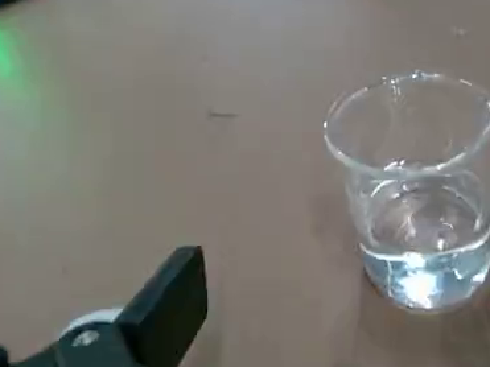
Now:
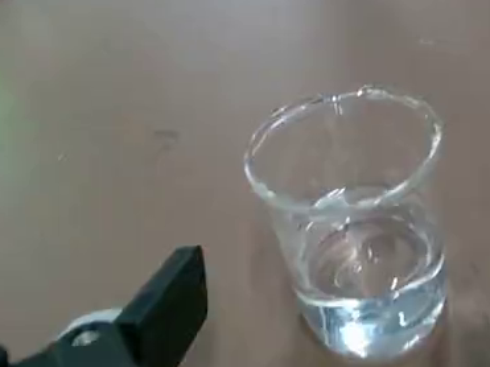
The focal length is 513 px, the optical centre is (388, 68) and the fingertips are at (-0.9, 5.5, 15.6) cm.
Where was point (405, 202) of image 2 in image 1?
[457, 172]
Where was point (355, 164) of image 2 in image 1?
[412, 138]
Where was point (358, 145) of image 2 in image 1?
[415, 122]
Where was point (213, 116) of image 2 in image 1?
[262, 98]
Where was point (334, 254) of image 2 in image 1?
[393, 217]
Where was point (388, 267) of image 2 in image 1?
[440, 230]
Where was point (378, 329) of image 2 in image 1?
[436, 282]
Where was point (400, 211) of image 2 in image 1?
[452, 182]
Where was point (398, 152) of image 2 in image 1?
[453, 128]
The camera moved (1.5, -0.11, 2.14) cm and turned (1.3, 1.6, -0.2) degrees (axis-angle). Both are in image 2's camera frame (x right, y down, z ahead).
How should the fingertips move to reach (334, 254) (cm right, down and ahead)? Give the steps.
Match in image 1: (393, 217)
Lens distortion: small
Without the rotation = (393, 217) rotated by (-1.3, -1.6, 0.2) degrees = (378, 230)
Parallax in x = 378 - 334 = 44 px
Pixels from centre = 378 - 388 = -10 px
Depth = (focal length × move right - pixels from centre × move ahead) / parallax = (513 × 1.5 - (-10) × 2.14) / 44 = (769.5 - (-21.4)) / 44 = 790.9 / 44 = 18.0 cm
Right of the camera = (x - centre x) × depth / focal length = (334 - 388) × 18.0 / 513 = -1.9 cm
Down from the camera = (y - centre y) × depth / focal length = (254 - 68) × 18.0 / 513 = 6.5 cm
From the fingertips = (right, down, depth) - fingertips = (-1.9, 6.5, 18.0) - (-0.9, 5.5, 15.6) = (-1.0, 1.0, 2.4) cm
If I closed now, would that point be between the fingertips? no
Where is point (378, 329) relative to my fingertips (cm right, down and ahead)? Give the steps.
Match in image 1: (436, 282)
Lens distortion: small
Without the rotation = (436, 282) rotated by (-1.3, -1.6, 0.2) degrees = (421, 295)
Parallax in x = 421 - 378 = 43 px
Pixels from centre = 421 - 388 = 33 px
Depth = (focal length × move right - pixels from centre × move ahead) / parallax = (513 × 1.5 - 33 × 2.14) / 43 = (769.5 - 70.62) / 43 = 698.88 / 43 = 16.3 cm
Right of the camera = (x - centre x) × depth / focal length = (378 - 388) × 16.3 / 513 = -0.3 cm
Down from the camera = (y - centre y) × depth / focal length = (329 - 68) × 16.3 / 513 = 8.3 cm
From the fingertips = (right, down, depth) - fingertips = (-0.3, 8.3, 16.3) - (-0.9, 5.5, 15.6) = (0.6, 2.8, 0.7) cm
If I closed now, would that point be between the fingertips? no
